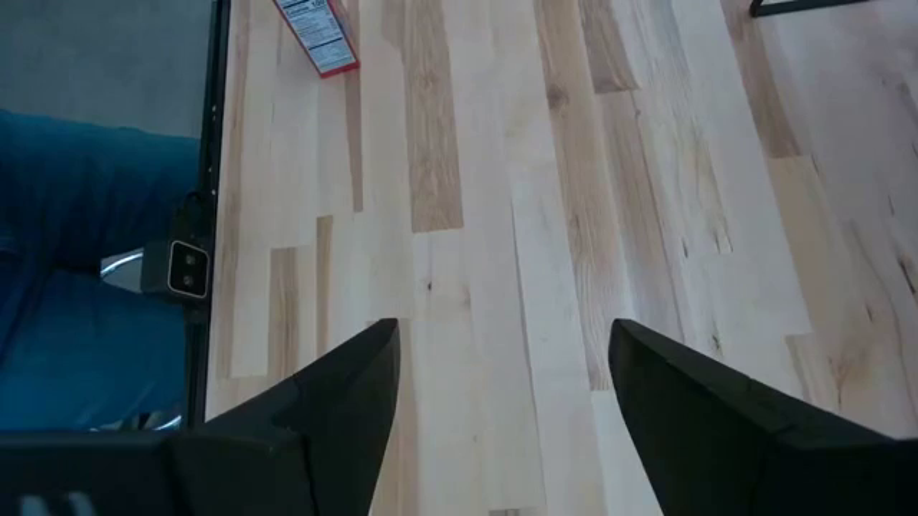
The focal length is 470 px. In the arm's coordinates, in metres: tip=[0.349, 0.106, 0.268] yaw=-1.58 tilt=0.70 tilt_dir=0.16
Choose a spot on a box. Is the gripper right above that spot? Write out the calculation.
Box: at (320, 36)
Spot straight below the gripper: (526, 394)
Error right in the image ≈ -0.170 m
Error up in the image ≈ 0.306 m
Image right, in the arm's axes = (cos(yaw), sin(yaw)) = (cos(-1.58), sin(-1.58)) = (-0.009, -1.000)
Image up, in the arm's axes = (-sin(yaw), cos(yaw)) = (1.000, -0.009)
Move = error right * image right + error up * image up = -0.170 * (-0.009, -1.000) + 0.306 * (1.000, -0.009) = (0.308, 0.167) m
Target = tip + move = (0.349, 0.106) + (0.308, 0.167) = (0.657, 0.273) m
Length of the move = sqrt(0.308^2 + 0.167^2) = 0.350 m
Lined up (within 0.02 m)? 0.350 >= 0.02, so no
